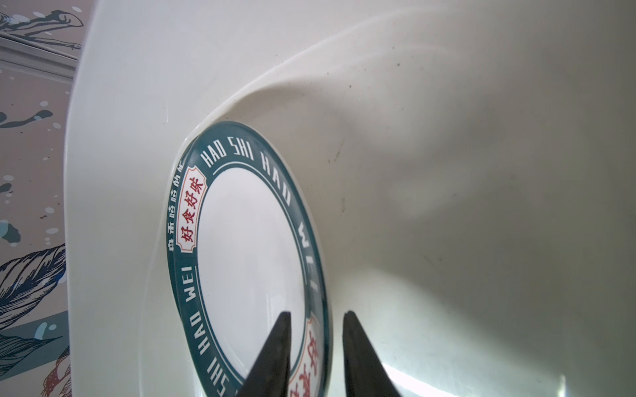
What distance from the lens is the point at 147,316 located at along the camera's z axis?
0.218 meters

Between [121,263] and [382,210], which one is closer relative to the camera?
[382,210]

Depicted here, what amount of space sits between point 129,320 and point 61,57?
536 mm

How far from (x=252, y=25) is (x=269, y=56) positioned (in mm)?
16

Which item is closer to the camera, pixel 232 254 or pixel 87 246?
pixel 232 254

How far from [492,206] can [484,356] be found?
5.6 cm

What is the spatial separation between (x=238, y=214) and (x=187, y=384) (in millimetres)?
210

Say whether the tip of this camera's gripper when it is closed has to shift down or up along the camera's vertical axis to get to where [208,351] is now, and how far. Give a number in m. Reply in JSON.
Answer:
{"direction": "down", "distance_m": 0.064}

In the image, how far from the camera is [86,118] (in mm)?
162

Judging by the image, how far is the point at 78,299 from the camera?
18.5 centimetres

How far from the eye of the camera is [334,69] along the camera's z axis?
11.0cm

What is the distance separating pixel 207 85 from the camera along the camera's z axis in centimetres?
14.4

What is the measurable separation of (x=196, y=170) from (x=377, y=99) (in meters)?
0.140

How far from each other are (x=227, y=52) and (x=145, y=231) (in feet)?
0.625

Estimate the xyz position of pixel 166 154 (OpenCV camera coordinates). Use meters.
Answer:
(-0.142, -0.036, 0.210)

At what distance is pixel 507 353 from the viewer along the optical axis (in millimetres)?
83

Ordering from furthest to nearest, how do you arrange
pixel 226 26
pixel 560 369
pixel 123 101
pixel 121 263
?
pixel 121 263, pixel 123 101, pixel 226 26, pixel 560 369

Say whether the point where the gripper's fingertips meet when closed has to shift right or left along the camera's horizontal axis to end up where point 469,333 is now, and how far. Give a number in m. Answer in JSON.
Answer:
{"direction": "right", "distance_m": 0.064}

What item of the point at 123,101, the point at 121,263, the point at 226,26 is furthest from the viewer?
the point at 121,263

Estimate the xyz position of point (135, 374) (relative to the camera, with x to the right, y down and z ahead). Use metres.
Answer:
(-0.169, 0.156, 0.207)

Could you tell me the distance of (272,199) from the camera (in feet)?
0.425

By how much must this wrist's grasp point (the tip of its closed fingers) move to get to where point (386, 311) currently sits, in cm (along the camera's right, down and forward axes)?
(3.6, 0.4, 1.7)

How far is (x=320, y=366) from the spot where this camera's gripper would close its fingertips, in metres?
0.021

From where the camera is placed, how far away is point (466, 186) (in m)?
0.089

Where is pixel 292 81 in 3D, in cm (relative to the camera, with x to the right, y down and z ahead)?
(-1.4, -6.0, 12.7)

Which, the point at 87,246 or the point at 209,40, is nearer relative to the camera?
the point at 209,40

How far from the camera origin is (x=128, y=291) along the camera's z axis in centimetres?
20.9
